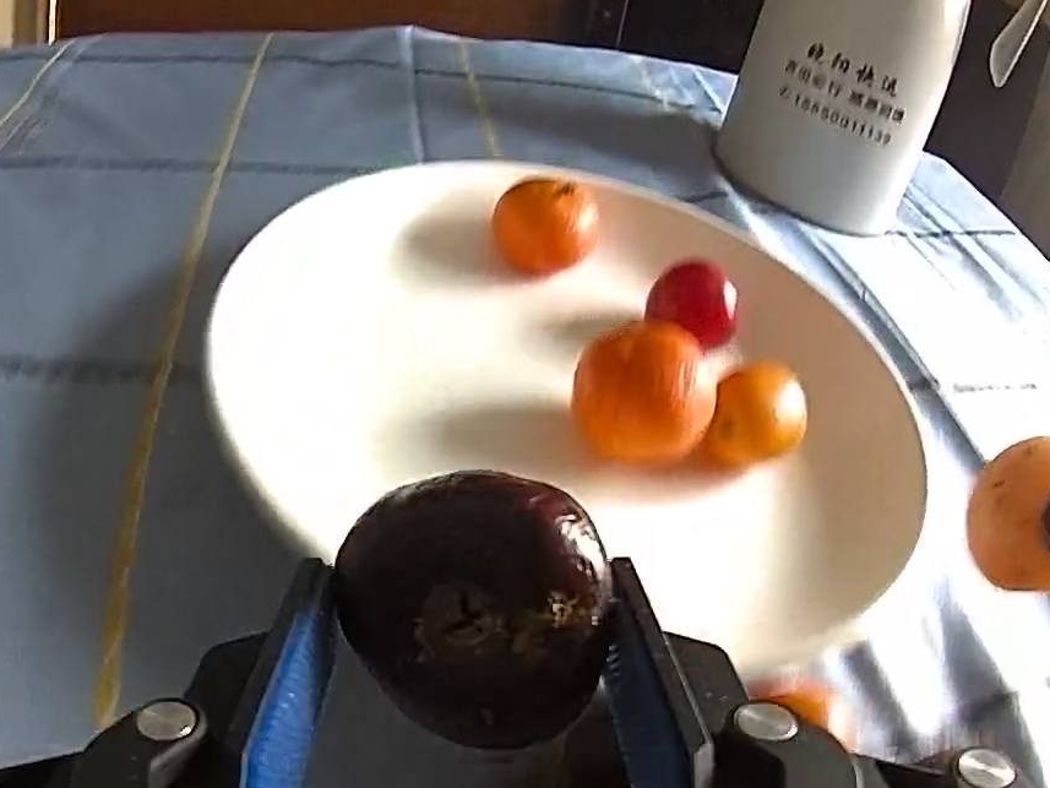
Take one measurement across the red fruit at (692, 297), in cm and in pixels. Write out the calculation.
Real span ≈ 3.7 cm
Edges: (657, 278), (737, 322)
Span in the image = sqrt((737 - 657)^2 + (322 - 278)^2) = 91 px
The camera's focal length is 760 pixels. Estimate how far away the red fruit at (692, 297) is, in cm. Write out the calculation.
Distance = focal length * real span / span in the image = 760 * 3.7 / 91 = 30.9 cm
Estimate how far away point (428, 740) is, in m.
0.18
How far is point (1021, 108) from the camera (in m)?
1.15
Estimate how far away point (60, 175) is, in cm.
34.8
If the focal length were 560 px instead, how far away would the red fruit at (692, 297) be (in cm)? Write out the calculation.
Distance = focal length * real span / span in the image = 560 * 3.7 / 91 = 22.8 cm
